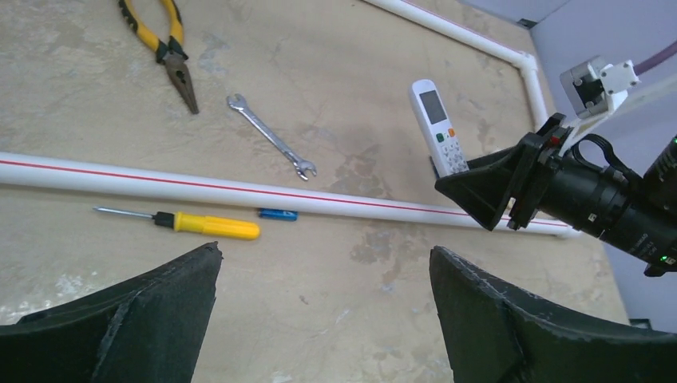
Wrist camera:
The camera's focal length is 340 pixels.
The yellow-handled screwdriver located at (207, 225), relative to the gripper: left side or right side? left
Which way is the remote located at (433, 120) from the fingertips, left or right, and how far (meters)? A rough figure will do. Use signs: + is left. -0.11
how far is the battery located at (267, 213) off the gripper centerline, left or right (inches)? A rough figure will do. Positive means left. +3
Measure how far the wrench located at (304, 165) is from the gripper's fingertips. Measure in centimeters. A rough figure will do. 28
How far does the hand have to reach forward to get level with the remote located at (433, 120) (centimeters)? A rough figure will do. 23
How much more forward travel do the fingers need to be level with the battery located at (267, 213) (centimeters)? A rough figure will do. 15
